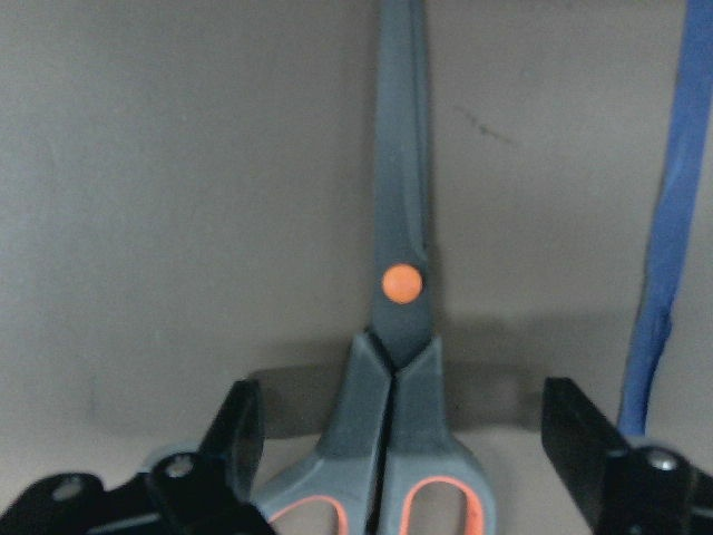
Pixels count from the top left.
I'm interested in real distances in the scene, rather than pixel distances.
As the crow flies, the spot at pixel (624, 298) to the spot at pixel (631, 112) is 48 mm.
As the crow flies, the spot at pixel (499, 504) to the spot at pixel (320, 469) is 56 mm.
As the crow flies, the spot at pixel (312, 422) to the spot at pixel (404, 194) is 69 mm.
